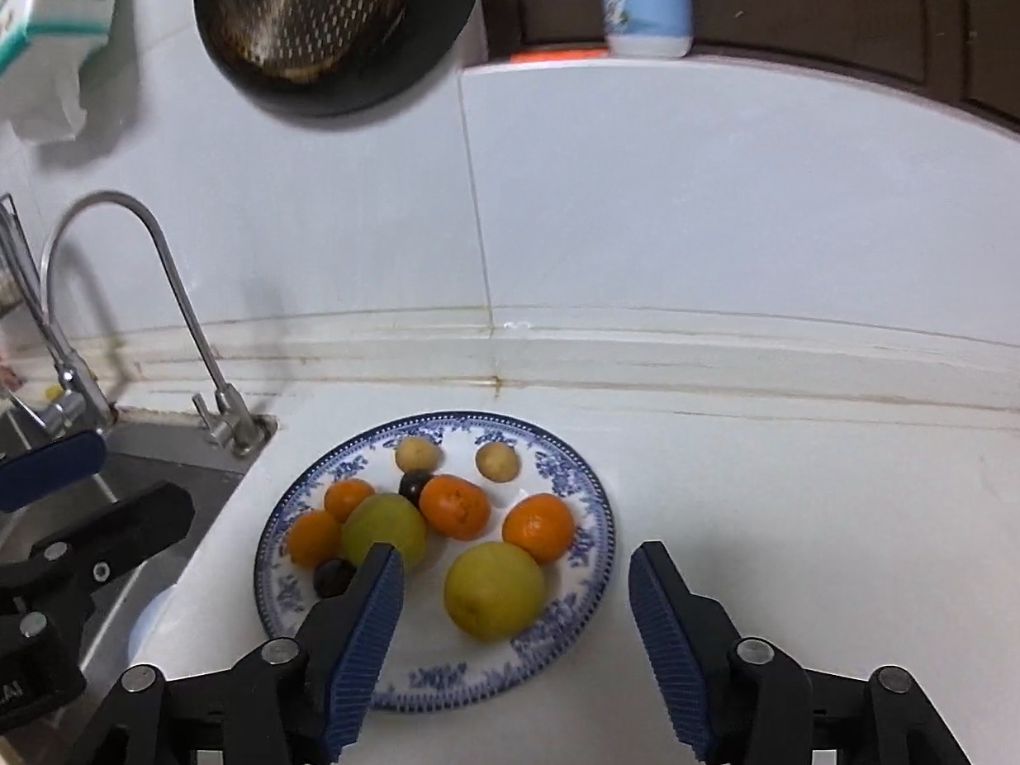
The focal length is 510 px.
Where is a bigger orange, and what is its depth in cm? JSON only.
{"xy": [538, 524], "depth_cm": 26.3}
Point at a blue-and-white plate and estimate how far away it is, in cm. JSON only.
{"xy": [433, 669], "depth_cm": 22.6}
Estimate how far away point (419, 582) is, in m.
0.272
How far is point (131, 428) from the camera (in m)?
0.464
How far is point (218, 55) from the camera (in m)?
0.248
